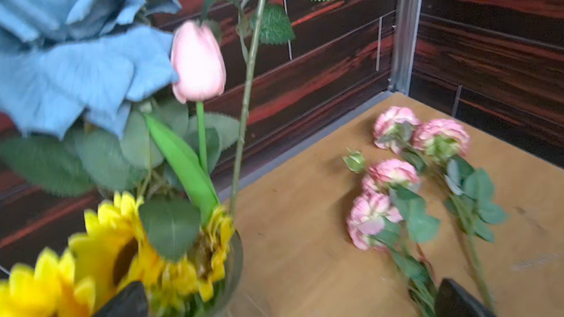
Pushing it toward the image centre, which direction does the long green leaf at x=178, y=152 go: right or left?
Right.
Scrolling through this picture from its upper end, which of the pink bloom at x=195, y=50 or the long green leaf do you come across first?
The pink bloom.
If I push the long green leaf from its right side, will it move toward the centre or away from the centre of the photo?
Away from the centre.
